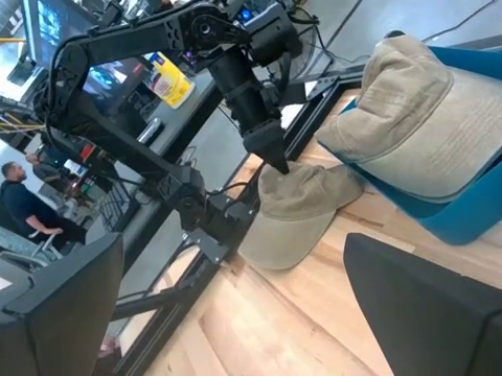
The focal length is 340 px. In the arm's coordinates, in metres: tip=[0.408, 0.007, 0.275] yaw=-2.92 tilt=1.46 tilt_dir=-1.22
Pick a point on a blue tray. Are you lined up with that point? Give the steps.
Blue tray: pixel (457, 220)
Spot straight below the gripper: below the picture
Gap right in the picture: about 0.064 m
Gap up in the picture: about 0.166 m
Picture right, in the arm's axes = (cos(yaw), sin(yaw)) = (cos(-2.92), sin(-2.92)) = (-0.976, -0.220)
Picture up, in the arm's axes = (-sin(yaw), cos(yaw)) = (0.220, -0.976)
Move = gap right * picture right + gap up * picture up = 0.064 * (-0.976, -0.220) + 0.166 * (0.220, -0.976) = (-0.026, -0.176) m
Target = tip + move = (0.408, 0.007) + (-0.026, -0.176) = (0.382, -0.169) m
Length of the move = sqrt((-0.026)^2 + (-0.176)^2) = 0.178 m
Lined up (within 0.02 m)? 0.178 >= 0.02, so no
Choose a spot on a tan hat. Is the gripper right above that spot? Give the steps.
Tan hat: pixel (302, 194)
Spot straight below the gripper: below the picture
Gap right in the picture: about -0.051 m
Gap up in the picture: about 0.337 m
Picture right, in the arm's axes = (cos(yaw), sin(yaw)) = (cos(-2.92), sin(-2.92)) = (-0.976, -0.220)
Picture up, in the arm's axes = (-sin(yaw), cos(yaw)) = (0.220, -0.976)
Move = gap right * picture right + gap up * picture up = -0.051 * (-0.976, -0.220) + 0.337 * (0.220, -0.976) = (0.124, -0.318) m
Target = tip + move = (0.408, 0.007) + (0.124, -0.318) = (0.532, -0.311) m
Length of the move = sqrt(0.124^2 + (-0.318)^2) = 0.341 m
Lined up (within 0.02 m)? 0.341 >= 0.02, so no
